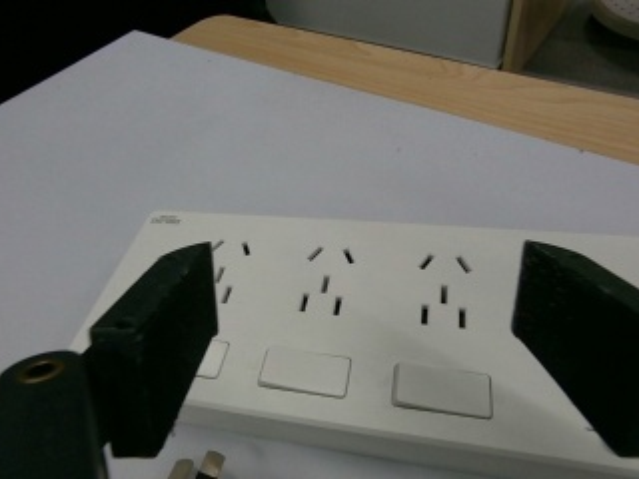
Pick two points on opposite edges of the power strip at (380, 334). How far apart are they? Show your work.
Actual size: about 8.6 cm
Edges: (374, 453), (387, 224)
Size in pixels = sqrt((387 - 374)^2 + (453 - 224)^2) = 229 px
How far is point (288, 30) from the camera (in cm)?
42.7
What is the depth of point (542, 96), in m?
0.30
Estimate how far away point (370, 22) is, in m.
1.42
